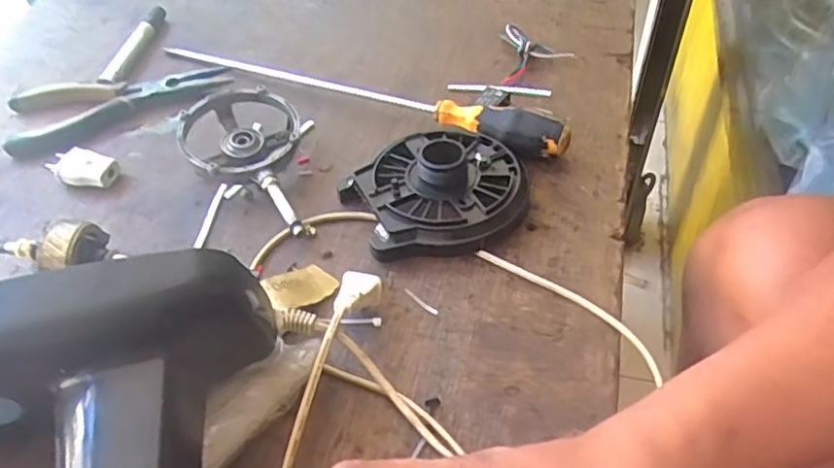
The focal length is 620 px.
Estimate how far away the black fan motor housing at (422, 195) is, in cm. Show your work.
Edge pixels: (337, 194), (530, 194)
Physical size across the line of sight ≈ 13.6 cm
Size in pixels = 530 − 337 = 193 px
Depth = focal length × physical size ÷ size in pixels = 620 × 13.6 ÷ 193 = 43.7 cm
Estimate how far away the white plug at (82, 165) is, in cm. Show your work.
Edge pixels: (46, 163), (115, 181)
Physical size across the line of sight ≈ 5.5 cm
Size in pixels = √((115 − 46)² + (181 − 163)²) = 71 px
Depth = focal length × physical size ÷ size in pixels = 620 × 5.5 ÷ 71 = 48.0 cm
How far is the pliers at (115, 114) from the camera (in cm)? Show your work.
Edge pixels: (5, 152), (224, 66)
Physical size across the line of sight ≈ 20.6 cm
Size in pixels = √((224 − 5)² + (152 − 66)²) = 235 px
Depth = focal length × physical size ÷ size in pixels = 620 × 20.6 ÷ 235 = 54.3 cm
